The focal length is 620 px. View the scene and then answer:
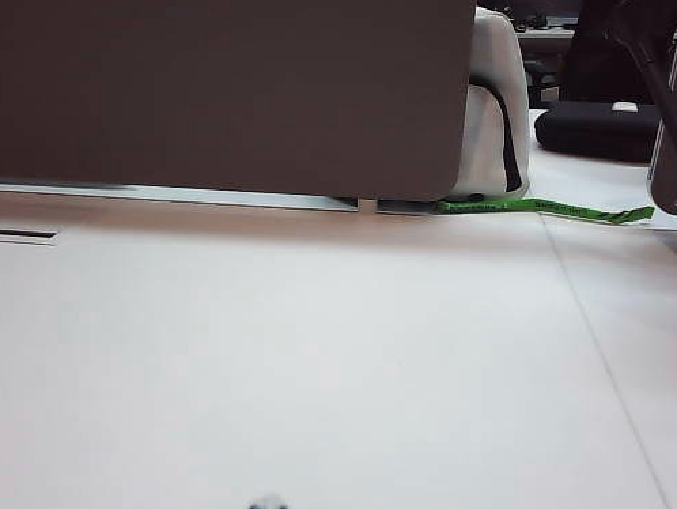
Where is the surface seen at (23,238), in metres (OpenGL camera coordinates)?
(-0.331, 0.016, -0.647)

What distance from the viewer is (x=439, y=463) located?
349 millimetres

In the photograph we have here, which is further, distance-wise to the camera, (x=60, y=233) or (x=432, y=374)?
(x=60, y=233)

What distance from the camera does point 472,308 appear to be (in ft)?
1.70

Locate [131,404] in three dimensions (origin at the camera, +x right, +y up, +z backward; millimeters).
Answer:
(-133, -96, -393)

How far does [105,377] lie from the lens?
41.9 centimetres

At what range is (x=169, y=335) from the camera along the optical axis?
472mm

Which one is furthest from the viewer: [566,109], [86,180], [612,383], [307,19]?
[566,109]

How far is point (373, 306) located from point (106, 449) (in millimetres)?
242

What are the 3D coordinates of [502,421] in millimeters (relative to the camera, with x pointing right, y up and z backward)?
(101, -103, -383)

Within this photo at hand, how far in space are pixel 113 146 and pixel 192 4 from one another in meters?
0.19

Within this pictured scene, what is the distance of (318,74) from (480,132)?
205 mm

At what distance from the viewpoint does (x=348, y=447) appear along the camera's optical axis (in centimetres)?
35.9

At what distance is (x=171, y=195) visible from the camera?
0.78 metres

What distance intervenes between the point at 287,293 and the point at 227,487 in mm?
230

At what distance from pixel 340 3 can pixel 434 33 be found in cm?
9.9

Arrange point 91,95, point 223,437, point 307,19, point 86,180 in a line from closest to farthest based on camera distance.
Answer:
1. point 223,437
2. point 307,19
3. point 91,95
4. point 86,180

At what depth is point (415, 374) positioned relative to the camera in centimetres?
42.7

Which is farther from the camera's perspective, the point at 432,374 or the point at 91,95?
the point at 91,95

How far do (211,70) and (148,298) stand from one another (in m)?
0.28

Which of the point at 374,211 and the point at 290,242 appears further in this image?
the point at 374,211

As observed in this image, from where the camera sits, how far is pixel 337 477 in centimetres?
33.7

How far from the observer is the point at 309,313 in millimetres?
505
